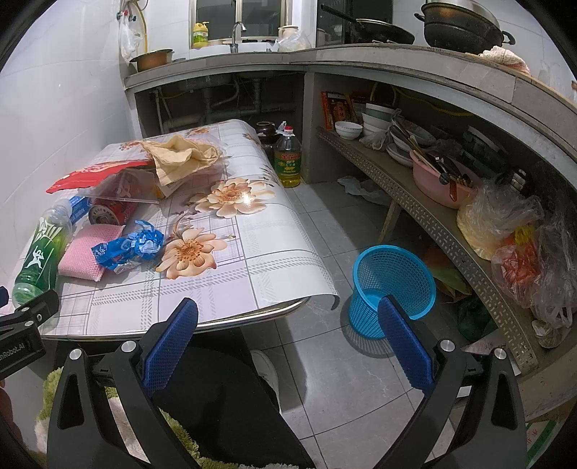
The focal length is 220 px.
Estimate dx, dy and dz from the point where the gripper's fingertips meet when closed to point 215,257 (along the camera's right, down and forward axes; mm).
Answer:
(-81, -16, 112)

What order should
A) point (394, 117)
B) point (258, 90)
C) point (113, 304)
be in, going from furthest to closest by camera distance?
point (258, 90) → point (394, 117) → point (113, 304)

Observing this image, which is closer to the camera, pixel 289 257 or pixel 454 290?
pixel 289 257

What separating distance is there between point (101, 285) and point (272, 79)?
5.277ft

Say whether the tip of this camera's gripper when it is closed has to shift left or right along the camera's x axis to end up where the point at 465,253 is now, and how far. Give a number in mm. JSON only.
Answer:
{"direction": "right", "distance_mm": 436}

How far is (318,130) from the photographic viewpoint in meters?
1.055

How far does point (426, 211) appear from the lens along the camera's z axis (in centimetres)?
52.2

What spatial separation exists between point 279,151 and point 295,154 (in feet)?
0.291

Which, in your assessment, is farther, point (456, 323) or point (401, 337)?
point (456, 323)

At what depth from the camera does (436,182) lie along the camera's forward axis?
19.77 inches

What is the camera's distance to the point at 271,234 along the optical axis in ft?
0.880

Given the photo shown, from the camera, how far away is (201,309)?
0.193m

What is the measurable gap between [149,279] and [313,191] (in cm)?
112.9

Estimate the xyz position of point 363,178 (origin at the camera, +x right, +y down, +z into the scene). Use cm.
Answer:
(48.1, -36.8, 127.9)

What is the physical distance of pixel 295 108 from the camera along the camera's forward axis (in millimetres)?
1530

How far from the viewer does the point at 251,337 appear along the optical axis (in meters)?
0.644

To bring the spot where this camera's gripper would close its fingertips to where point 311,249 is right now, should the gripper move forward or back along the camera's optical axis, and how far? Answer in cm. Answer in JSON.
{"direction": "forward", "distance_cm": 13.8}

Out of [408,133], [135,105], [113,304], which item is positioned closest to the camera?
[113,304]

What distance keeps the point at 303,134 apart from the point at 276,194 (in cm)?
99.8

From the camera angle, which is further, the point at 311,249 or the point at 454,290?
the point at 454,290

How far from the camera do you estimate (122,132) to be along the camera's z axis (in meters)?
0.825

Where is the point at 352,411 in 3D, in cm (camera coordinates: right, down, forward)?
(18.6, 48.5, 46.2)

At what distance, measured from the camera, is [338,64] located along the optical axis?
1.917 feet

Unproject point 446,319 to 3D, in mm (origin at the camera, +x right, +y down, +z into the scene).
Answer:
(618, 310, 646)

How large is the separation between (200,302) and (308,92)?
45.34 inches

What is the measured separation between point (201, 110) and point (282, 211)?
1.575m

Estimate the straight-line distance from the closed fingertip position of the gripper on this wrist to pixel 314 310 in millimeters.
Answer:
629
